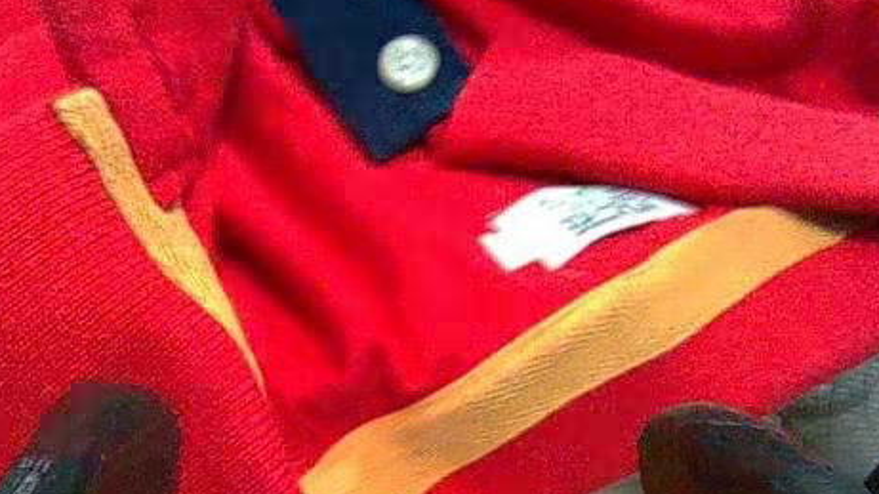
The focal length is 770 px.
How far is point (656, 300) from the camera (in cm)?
14.7
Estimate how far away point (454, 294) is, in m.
0.15
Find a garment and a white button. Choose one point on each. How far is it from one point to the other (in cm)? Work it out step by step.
Garment: at (46, 157), depth ≈ 10.5 cm
White button: at (410, 58), depth ≈ 18.3 cm
Difference in the image plane ≈ 7.1 cm
Depth difference = 18.3 − 10.5 = 7.8 cm
Total distance = √(difference in the image plane² + depth difference²) = √(7.1² + 7.8²) = 10.5 cm
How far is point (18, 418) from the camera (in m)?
0.10
